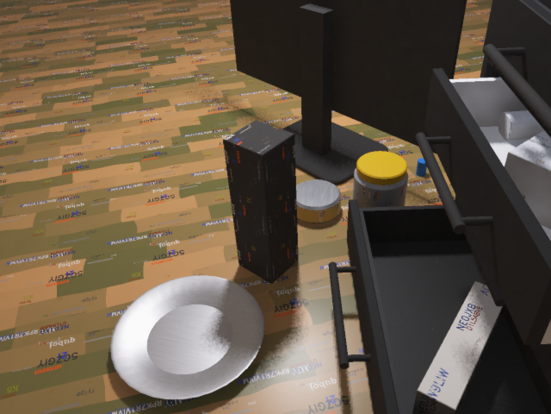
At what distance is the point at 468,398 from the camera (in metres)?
0.571

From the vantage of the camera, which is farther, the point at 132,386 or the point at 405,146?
the point at 405,146

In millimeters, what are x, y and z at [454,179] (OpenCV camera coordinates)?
(192, -29, 553)

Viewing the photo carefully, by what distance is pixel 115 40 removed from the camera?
1.605m

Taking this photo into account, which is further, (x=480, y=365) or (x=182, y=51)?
(x=182, y=51)

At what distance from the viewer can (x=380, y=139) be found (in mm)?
1053

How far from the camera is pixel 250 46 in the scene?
105.2 centimetres

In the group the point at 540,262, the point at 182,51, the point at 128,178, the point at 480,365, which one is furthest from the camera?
the point at 182,51

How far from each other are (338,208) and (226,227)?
189mm

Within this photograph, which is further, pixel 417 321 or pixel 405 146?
pixel 405 146

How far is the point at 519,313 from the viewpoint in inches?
15.82

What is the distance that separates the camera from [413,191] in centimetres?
90.8

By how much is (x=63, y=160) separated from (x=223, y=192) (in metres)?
0.364

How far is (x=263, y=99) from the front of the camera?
1.224 metres

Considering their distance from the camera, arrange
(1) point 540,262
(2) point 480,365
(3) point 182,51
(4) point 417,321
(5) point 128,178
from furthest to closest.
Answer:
(3) point 182,51
(5) point 128,178
(4) point 417,321
(2) point 480,365
(1) point 540,262

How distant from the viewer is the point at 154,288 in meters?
0.726

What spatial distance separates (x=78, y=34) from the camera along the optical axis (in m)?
1.668

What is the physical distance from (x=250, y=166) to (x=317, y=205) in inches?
8.76

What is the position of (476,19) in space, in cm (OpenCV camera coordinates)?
(62.3, -58.0, 159.1)

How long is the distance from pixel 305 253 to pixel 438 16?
1.275 feet

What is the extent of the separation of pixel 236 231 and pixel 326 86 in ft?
1.114

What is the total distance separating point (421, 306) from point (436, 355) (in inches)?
4.62

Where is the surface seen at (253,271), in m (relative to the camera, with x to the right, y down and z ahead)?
(-0.033, 0.095, 0.762)
